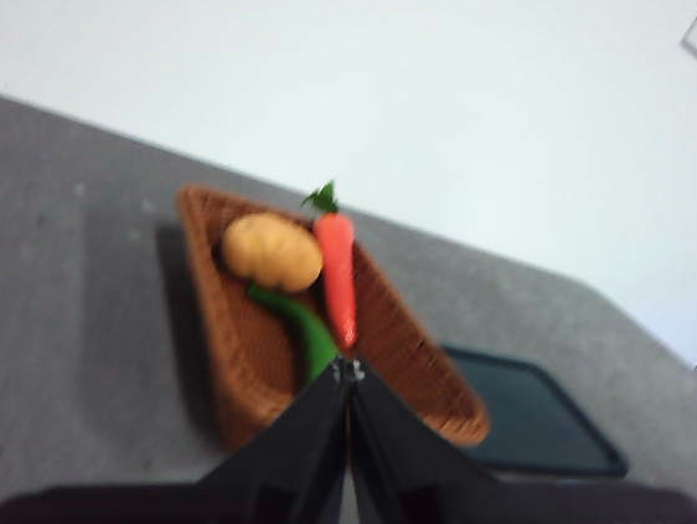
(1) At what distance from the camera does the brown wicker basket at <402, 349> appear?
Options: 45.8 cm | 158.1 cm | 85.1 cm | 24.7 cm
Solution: 45.8 cm
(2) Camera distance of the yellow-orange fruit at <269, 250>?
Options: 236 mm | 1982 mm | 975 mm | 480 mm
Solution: 480 mm
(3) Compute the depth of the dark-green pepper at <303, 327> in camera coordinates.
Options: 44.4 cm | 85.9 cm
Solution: 44.4 cm
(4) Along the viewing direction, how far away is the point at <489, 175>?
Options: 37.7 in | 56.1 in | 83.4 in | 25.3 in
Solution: 37.7 in
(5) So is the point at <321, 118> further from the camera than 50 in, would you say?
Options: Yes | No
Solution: No
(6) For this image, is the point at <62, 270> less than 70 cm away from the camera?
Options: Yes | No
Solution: Yes
